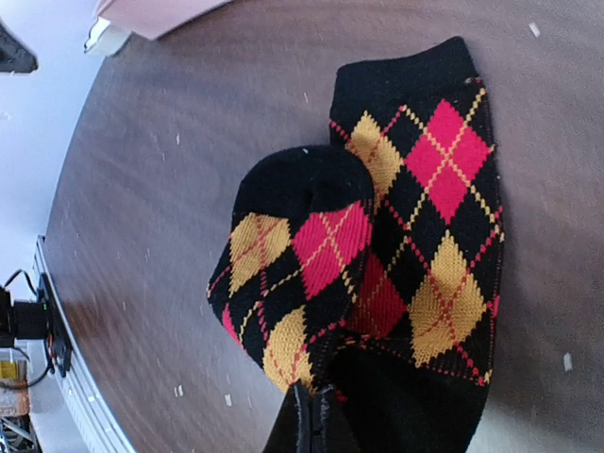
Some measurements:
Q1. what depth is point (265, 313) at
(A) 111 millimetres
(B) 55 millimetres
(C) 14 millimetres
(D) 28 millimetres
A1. A

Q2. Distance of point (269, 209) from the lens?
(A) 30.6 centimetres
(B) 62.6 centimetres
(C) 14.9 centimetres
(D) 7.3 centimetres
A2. C

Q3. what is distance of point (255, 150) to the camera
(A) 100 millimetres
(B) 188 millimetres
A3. B

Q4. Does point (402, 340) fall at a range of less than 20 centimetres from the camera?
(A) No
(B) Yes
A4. B

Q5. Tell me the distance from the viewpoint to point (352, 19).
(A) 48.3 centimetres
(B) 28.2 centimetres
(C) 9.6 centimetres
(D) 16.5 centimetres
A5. D

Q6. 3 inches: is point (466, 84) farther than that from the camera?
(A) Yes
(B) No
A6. A

